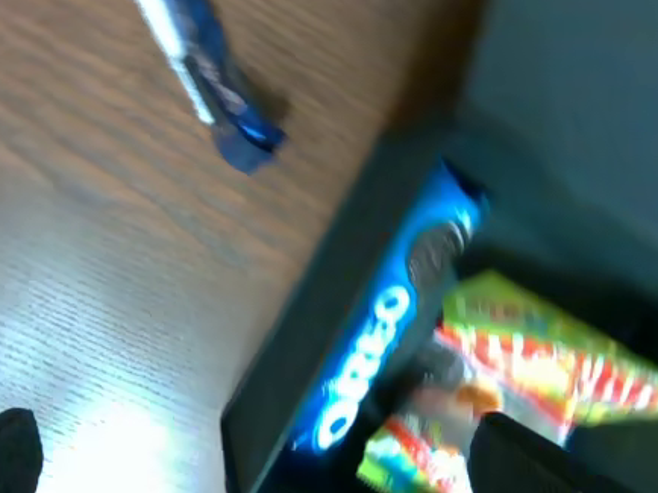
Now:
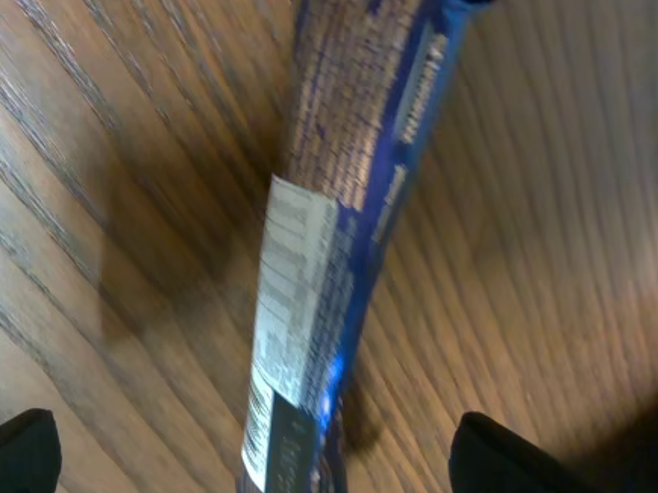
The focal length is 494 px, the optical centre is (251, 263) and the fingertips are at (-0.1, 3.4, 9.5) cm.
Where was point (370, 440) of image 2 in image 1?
[286, 109]
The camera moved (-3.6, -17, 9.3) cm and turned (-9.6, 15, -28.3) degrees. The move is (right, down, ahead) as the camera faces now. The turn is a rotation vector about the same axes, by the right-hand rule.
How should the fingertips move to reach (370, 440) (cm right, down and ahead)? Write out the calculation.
Same point in image 1: (286, 109)
Lens distortion: small
Without the rotation = (286, 109) rotated by (9.6, -15, 28.3) degrees = (254, 22)
Shift in y = 22 - 440 = -418 px
Pixels from centre = 22 - 263 = -241 px
Depth = (focal length × move down - pixels from centre × move ahead) / shift = (494 × (-17) - (-241) × 9.3) / (-418) = (-8398 - (-2241.3)) / (-418) = -6156.7 / (-418) = 14.7 cm
Right of the camera = (x - centre x) × depth / focal length = (370 - 251) × 14.7 / 494 = 3.5 cm
Down from the camera = (y - centre y) × depth / focal length = (440 - 263) × 14.7 / 494 = 5.3 cm
From the fingertips = (right, down, depth) - fingertips = (3.5, 5.3, 14.7) - (-0.1, 3.4, 9.5) = (3.6, 1.9, 5.2) cm
Between the fingers? no
